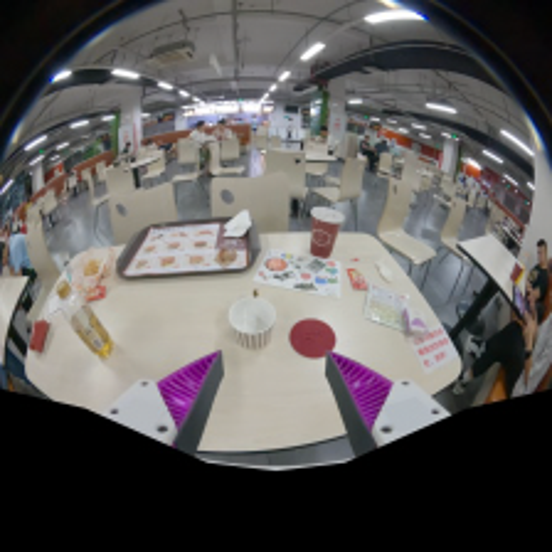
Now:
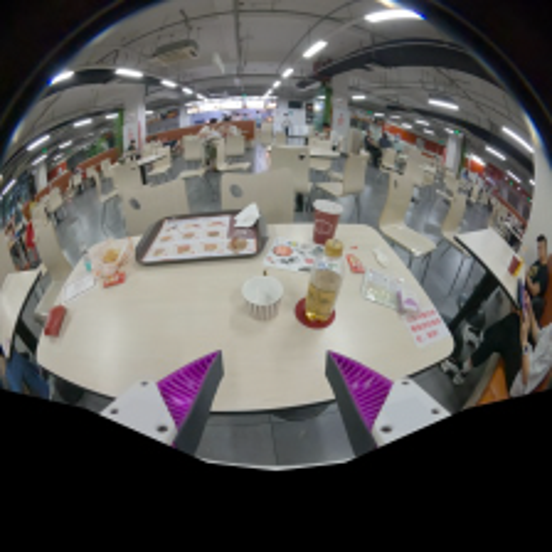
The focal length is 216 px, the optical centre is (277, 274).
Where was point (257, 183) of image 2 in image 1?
[250, 188]
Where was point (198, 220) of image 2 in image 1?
[185, 229]
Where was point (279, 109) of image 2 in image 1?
[275, 113]
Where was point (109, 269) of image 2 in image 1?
[90, 283]
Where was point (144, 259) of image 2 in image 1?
[125, 272]
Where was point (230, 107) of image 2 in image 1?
[226, 110]
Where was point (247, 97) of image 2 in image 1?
[244, 100]
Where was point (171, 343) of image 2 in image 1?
[151, 372]
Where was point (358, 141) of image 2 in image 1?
[354, 146]
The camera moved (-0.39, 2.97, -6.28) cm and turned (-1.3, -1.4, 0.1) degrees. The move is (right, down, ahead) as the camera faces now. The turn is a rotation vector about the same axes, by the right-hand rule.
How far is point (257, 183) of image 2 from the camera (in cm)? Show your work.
Same point in image 1: (250, 188)
Lens distortion: too large to triangulate
Depth ~ 91.0 cm
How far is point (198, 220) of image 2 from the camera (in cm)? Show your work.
Same point in image 1: (185, 229)
Lens distortion: too large to triangulate
Depth ~ 74.5 cm
